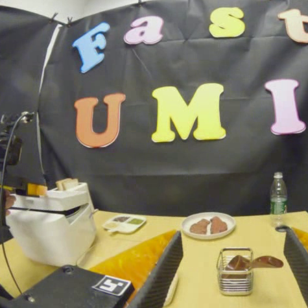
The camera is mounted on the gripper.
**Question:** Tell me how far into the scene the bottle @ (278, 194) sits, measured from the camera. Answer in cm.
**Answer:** About 61.0 centimeters.

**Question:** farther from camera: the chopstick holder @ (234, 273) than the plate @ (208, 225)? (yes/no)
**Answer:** no

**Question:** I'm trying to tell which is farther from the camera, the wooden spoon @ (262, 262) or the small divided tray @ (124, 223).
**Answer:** The small divided tray is farther.

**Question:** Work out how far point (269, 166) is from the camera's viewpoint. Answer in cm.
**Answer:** The depth is 82.7 centimeters.

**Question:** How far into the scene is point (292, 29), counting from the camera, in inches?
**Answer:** 29.9 inches from the camera.

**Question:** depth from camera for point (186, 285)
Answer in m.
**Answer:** Estimated at 0.407 meters.

